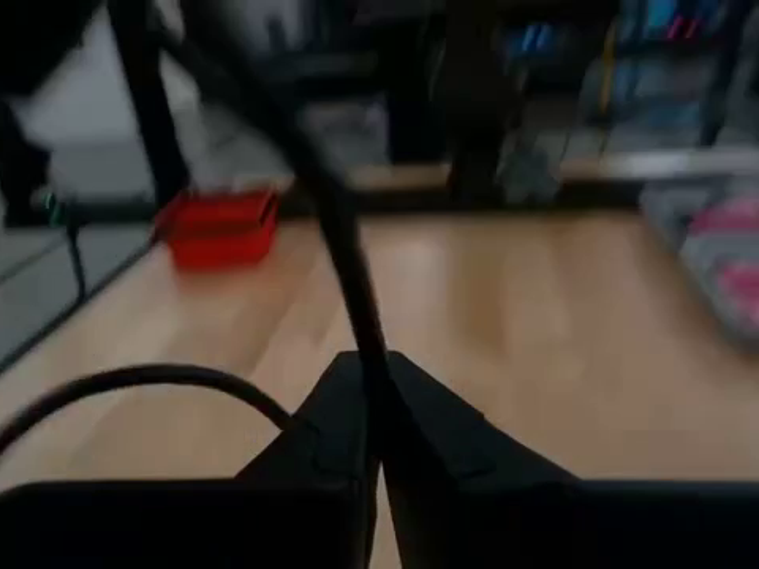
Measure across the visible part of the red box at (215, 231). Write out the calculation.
Physical size ≈ 10.7 cm
Edges: (164, 235), (274, 228)
Apparent size = √((274 - 164)² + (235 - 228)²) = 110 px
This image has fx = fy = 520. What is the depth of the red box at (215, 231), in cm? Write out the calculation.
Distance from the camera = focal length · physical size / apparent size = 520 · 10.7 / 110 = 50.6 cm
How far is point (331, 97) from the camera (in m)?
0.94
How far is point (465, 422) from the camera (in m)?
0.07
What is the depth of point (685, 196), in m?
0.47
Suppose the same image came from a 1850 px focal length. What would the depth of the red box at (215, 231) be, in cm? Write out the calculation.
Distance from the camera = focal length · physical size / apparent size = 1850 · 10.7 / 110 = 180.0 cm
